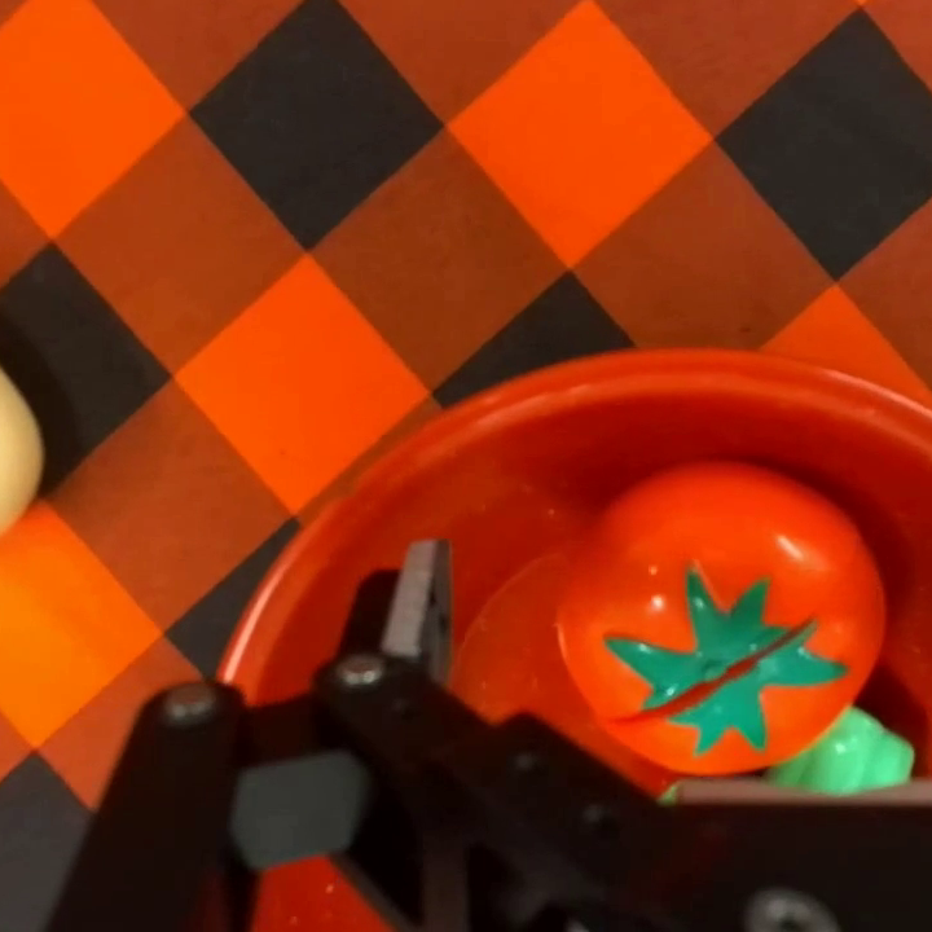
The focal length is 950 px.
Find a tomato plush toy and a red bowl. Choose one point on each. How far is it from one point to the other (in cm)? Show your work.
Tomato plush toy: at (719, 612), depth ≈ 16.1 cm
Red bowl: at (511, 467), depth ≈ 16.7 cm
Difference in the image plane ≈ 4.3 cm
Depth difference = 16.7 − 16.1 = 0.6 cm
Distance = √(difference in the image plane² + depth difference²) = √(4.3² + 0.6²) = 4.3 cm
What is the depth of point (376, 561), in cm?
16.5
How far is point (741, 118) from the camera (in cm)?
19.7
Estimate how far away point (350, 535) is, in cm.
15.2
